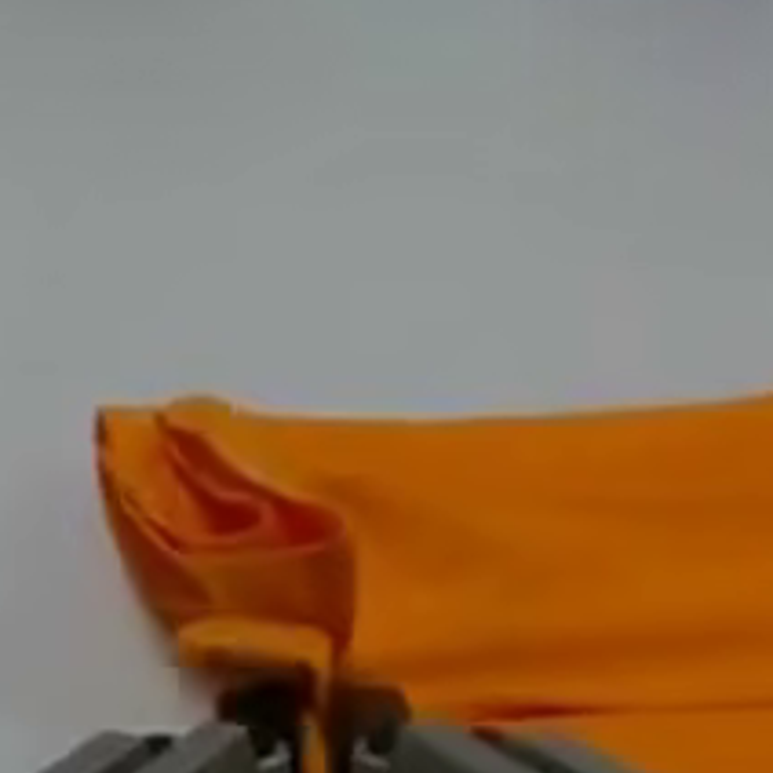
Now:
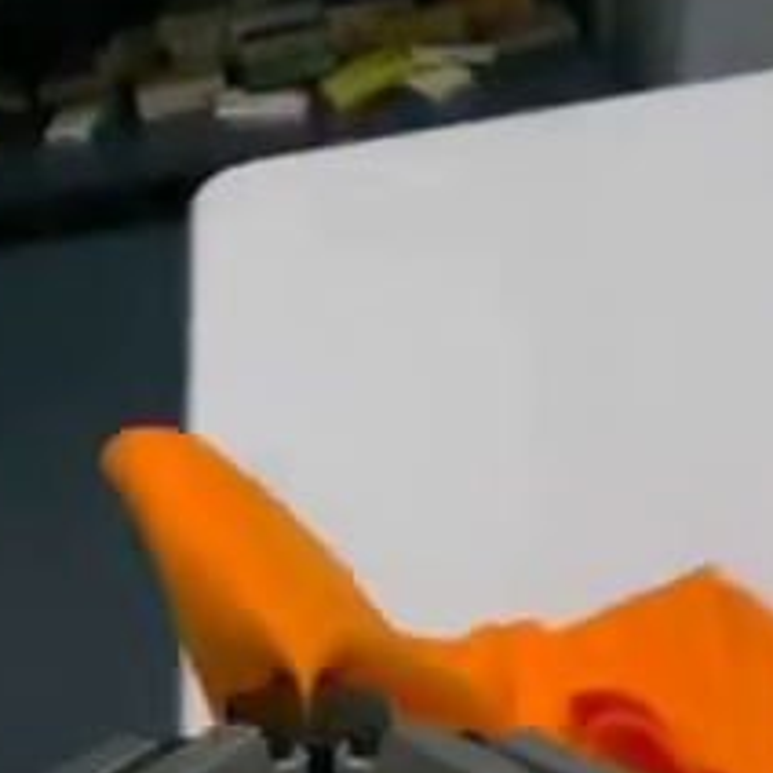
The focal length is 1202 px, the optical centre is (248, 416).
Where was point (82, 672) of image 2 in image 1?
out of view
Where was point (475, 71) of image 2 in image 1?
hidden
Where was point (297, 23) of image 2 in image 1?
out of view
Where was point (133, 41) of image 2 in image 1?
out of view
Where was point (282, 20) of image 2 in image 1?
out of view
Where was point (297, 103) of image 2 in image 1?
out of view
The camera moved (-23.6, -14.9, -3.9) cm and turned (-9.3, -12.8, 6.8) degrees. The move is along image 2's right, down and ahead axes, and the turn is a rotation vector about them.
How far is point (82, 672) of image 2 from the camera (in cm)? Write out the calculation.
Match in image 1: out of view, so can't triangulate
Depth by eye ≈ 137.9 cm
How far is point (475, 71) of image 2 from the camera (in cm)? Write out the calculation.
Match in image 1: hidden, so can't triangulate
Depth by eye ≈ 182.6 cm
